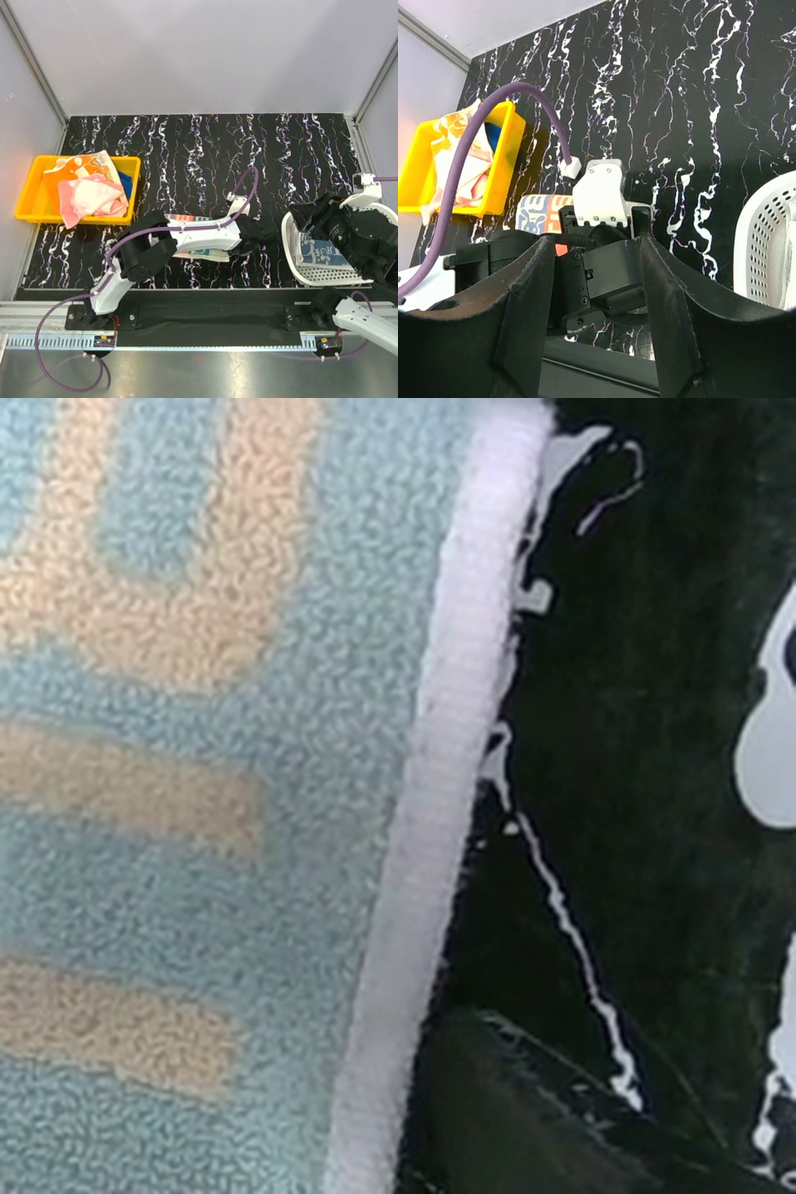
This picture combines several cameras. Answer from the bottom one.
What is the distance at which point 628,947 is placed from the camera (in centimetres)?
15.2

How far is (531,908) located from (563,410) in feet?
0.165

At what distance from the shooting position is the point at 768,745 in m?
0.148

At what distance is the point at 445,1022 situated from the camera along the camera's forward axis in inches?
5.93

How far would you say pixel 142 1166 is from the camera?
0.463 feet

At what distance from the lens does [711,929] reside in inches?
5.96

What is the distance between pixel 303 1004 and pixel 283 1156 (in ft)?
0.054

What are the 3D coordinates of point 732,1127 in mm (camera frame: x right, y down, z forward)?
(35, 35, 154)

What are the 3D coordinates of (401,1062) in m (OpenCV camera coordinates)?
(0.000, 0.026, 0.137)

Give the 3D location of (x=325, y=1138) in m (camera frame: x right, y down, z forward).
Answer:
(-0.007, 0.034, 0.139)

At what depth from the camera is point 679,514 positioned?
14.6cm

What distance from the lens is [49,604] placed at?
12.7cm

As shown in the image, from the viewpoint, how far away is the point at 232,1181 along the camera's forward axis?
0.461ft

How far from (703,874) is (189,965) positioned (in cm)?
5.4

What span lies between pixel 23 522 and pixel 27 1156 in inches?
2.55

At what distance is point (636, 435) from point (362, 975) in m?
0.059

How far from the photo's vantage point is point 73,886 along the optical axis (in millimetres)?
135

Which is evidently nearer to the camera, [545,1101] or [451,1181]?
[545,1101]
